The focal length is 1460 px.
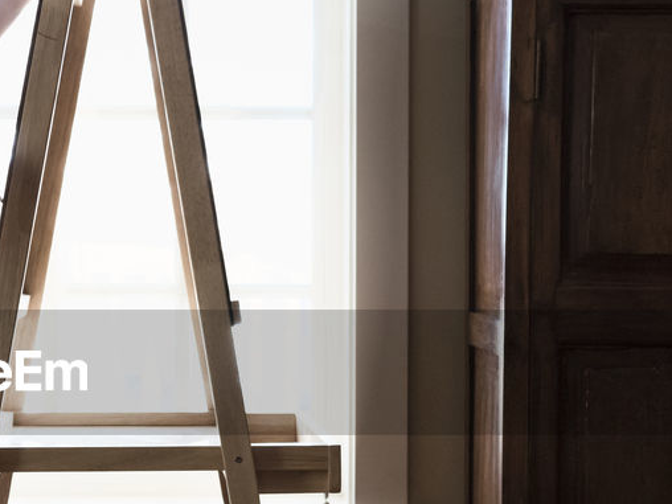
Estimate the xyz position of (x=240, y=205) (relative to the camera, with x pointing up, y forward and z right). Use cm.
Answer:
(10, 303, -20)

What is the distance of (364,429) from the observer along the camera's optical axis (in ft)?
9.52

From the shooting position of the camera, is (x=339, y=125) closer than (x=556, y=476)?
No

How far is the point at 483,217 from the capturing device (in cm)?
280

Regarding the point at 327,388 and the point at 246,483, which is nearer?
the point at 246,483

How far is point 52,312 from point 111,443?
2.90ft

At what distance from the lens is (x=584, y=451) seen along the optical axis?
2.53m

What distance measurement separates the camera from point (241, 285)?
10.00ft

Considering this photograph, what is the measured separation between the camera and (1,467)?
2.13 m

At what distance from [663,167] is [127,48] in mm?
1102

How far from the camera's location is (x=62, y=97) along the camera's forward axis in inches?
92.7

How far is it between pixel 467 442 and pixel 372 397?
0.22m

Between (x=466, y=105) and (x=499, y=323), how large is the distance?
57 centimetres

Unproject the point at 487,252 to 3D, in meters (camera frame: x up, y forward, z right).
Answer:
(0.00, 2.74, 0.27)

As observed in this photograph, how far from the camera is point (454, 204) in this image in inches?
116

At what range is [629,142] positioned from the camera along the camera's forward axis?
8.34 feet

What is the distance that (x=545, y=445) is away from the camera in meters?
2.52

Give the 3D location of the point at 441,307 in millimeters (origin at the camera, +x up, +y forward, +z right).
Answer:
(-111, 2949, 205)

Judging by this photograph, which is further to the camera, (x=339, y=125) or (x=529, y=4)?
(x=339, y=125)

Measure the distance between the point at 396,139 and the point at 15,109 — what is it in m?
0.77

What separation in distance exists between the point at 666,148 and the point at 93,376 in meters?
1.23
